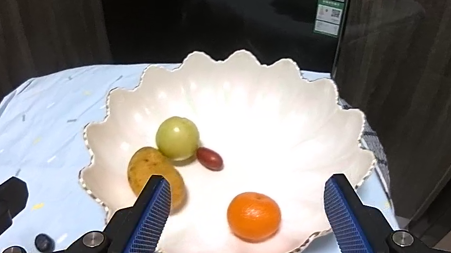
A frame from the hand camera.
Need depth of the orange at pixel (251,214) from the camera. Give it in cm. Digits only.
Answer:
23.5
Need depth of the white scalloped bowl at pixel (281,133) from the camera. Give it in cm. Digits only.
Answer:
35.9
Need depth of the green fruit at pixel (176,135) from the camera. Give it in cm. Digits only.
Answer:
30.0
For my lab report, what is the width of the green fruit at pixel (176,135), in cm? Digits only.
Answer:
4.6
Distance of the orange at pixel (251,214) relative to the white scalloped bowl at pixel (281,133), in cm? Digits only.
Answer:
14.0
